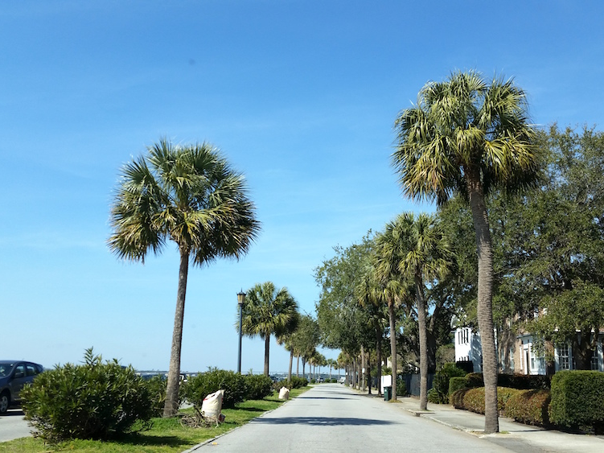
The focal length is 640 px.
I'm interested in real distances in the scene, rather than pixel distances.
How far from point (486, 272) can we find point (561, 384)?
12.1 ft

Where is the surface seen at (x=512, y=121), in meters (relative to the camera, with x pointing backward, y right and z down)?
(-18.55, 6.17, -3.06)

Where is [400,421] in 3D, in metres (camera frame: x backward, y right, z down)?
(-23.48, 3.61, 7.15)

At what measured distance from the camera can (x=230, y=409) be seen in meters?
26.7

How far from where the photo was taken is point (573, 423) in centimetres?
1741

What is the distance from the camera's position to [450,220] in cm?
2744

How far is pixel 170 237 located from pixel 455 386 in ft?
62.0

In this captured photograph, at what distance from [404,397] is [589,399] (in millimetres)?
34380

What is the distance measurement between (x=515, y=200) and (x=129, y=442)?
56.8ft

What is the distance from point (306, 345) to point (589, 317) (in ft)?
177

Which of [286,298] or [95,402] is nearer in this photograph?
[95,402]

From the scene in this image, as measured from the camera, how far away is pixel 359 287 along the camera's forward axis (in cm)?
4277

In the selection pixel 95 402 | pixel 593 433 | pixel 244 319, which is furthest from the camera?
pixel 244 319

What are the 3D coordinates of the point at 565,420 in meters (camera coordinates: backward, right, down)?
(-17.32, 7.24, 5.33)

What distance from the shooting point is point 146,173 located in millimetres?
19502

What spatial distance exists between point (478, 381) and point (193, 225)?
19.4 metres

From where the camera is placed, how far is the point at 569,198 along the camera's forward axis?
24.0 meters

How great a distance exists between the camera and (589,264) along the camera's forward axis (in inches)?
899

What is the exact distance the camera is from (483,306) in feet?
60.1

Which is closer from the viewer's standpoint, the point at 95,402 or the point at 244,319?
the point at 95,402

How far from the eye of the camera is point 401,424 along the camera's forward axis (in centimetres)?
2171

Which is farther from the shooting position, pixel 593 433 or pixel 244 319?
pixel 244 319

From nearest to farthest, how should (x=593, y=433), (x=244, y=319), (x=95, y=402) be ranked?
(x=95, y=402) → (x=593, y=433) → (x=244, y=319)
